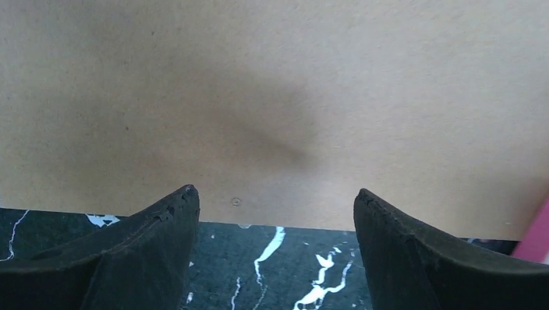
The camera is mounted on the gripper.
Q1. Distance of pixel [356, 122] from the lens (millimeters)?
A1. 182 millimeters

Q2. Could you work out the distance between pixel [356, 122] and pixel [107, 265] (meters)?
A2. 0.142 meters

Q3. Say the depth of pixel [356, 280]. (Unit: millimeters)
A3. 219 millimeters

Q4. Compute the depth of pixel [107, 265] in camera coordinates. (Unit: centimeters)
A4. 7.3 centimeters

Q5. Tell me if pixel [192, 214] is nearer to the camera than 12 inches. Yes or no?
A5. yes

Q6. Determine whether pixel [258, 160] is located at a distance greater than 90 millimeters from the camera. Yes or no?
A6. yes

